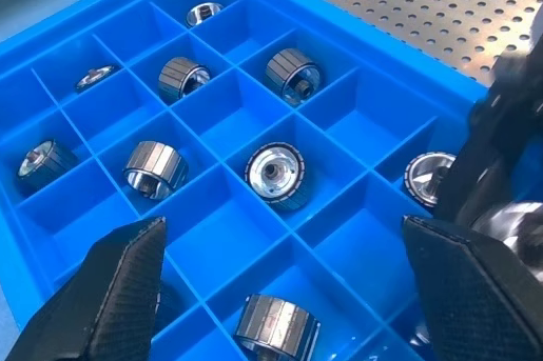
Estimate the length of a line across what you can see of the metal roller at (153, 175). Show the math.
Real size ≈ 3.3 cm
Opposite edges: (143, 195), (169, 146)
Size in pixels = √((169 - 143)² + (195 - 146)²) = 55 px
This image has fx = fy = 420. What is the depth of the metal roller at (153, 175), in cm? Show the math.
Distance = focal length × real size / size in pixels = 420 × 3.3 / 55 = 25.2 cm
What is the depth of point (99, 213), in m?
0.26
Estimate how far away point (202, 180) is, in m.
0.22
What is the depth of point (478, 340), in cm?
7.1
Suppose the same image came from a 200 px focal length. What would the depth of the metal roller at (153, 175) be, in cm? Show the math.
Distance = focal length × real size / size in pixels = 200 × 3.3 / 55 = 12.0 cm
